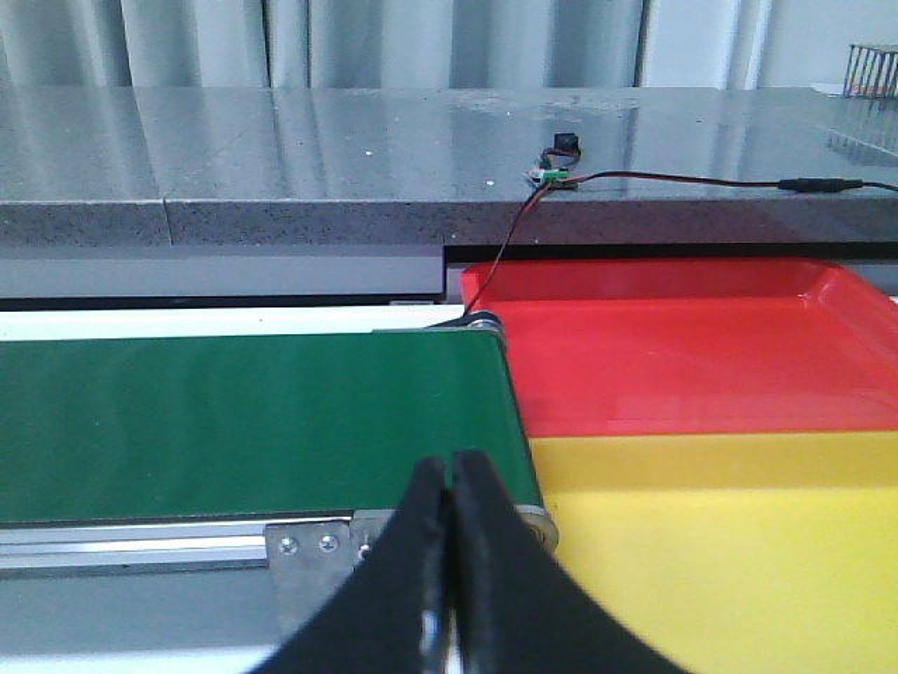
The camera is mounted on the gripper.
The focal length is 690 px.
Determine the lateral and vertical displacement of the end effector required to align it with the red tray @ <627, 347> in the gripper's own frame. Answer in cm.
You'd move 14 cm right and 14 cm down.
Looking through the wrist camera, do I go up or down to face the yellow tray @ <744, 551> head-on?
Shift down.
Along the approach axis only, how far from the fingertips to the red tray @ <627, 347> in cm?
The red tray @ <627, 347>: 40 cm.
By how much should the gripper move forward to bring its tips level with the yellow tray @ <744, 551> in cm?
Still 19 cm.
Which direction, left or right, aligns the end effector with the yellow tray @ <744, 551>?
My answer: right.
